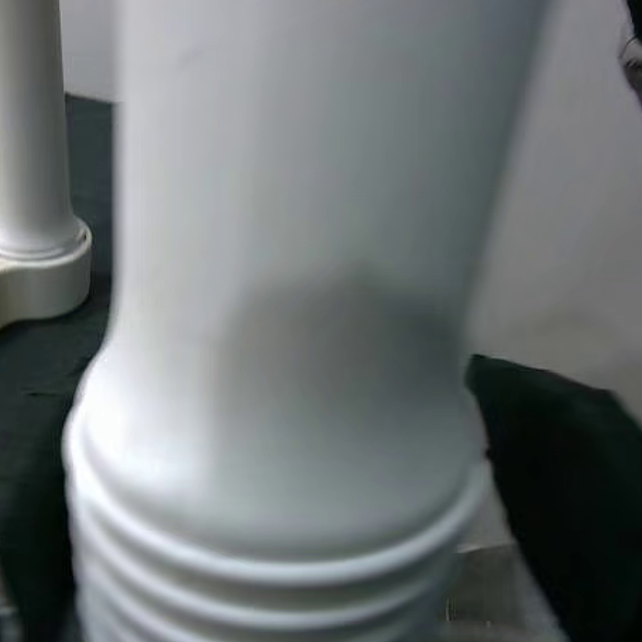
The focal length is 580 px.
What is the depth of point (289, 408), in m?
0.06
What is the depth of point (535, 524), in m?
0.08
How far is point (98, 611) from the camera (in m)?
0.07
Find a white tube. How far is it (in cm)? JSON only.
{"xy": [277, 469], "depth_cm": 5.6}
